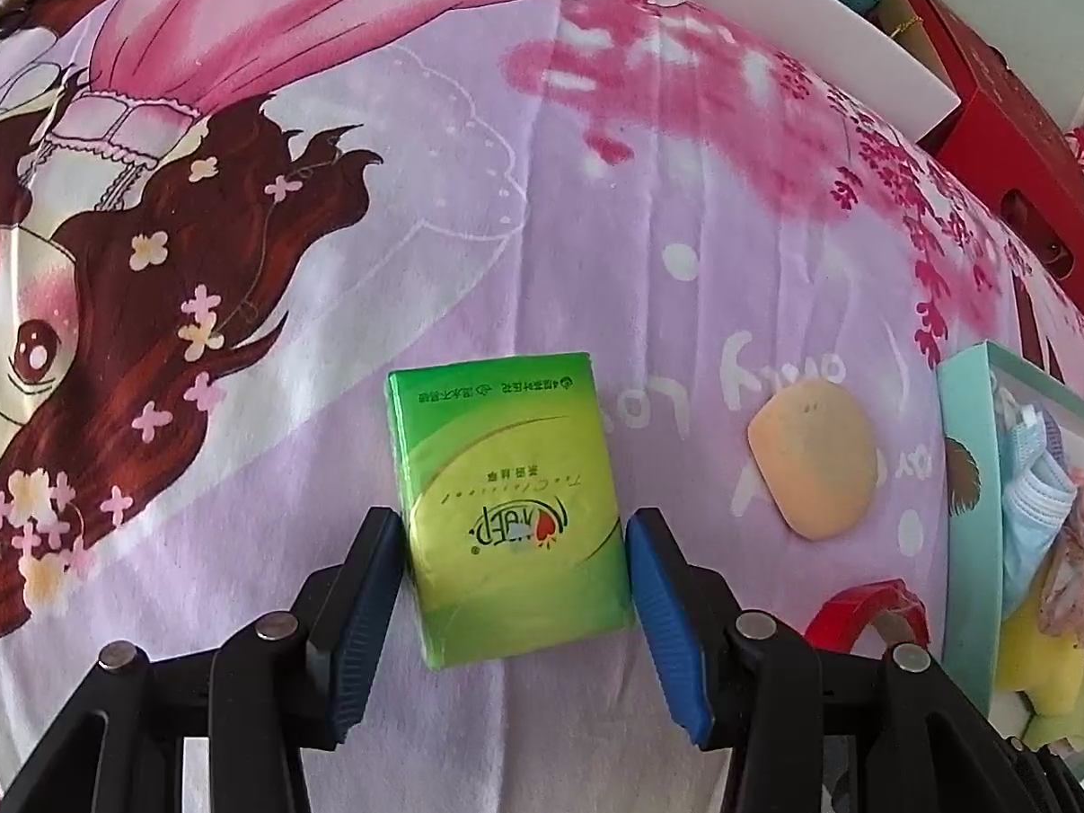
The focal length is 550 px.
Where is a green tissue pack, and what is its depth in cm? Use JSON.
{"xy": [512, 508], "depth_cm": 11.1}
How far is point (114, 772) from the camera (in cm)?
4.3
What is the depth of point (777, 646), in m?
0.071
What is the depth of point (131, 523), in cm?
11.0
